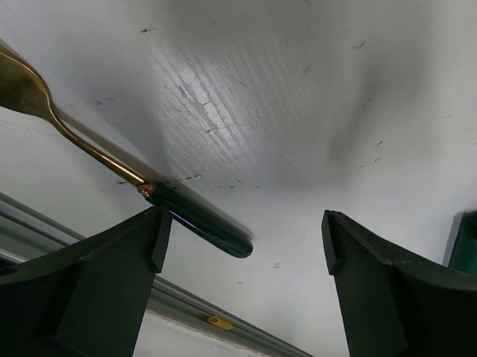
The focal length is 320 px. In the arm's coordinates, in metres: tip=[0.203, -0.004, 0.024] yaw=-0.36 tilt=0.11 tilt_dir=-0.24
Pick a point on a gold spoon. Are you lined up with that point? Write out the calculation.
Gold spoon: pixel (21, 90)
Spot straight below the gripper: (241, 184)
Gap right in the picture ≈ -0.073 m
Gap up in the picture ≈ 0.061 m
Picture right, in the arm's axes = (cos(yaw), sin(yaw)) = (cos(-0.36), sin(-0.36)) = (0.936, -0.352)
Picture up, in the arm's axes = (-sin(yaw), cos(yaw)) = (0.352, 0.936)
Move = gap right × picture right + gap up × picture up = -0.073 × (0.936, -0.352) + 0.061 × (0.352, 0.936) = (-0.047, 0.083) m
Goal = tip + move = (0.203, -0.004) + (-0.047, 0.083) = (0.156, 0.079) m
Length of the move = √((-0.047)² + 0.083²) = 0.095 m
Lined up (within 0.02 m)? 0.095 ≥ 0.02, so no
